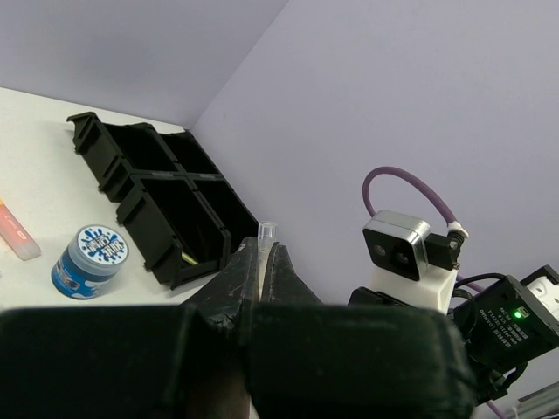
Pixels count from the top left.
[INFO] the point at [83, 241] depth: 0.387 m.
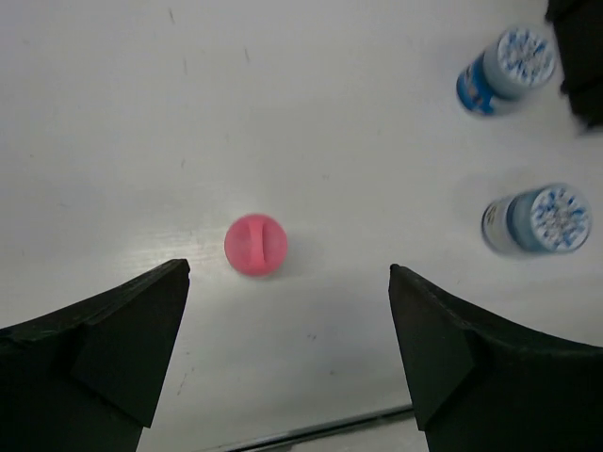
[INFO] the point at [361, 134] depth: 0.389 m.
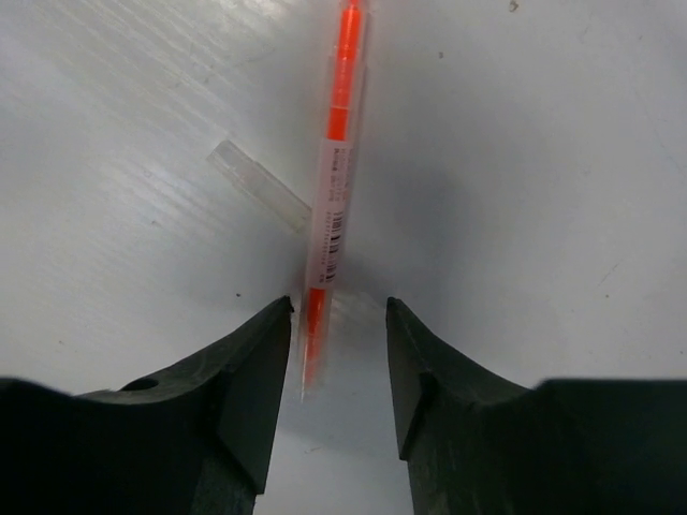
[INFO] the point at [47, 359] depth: 0.150 m.
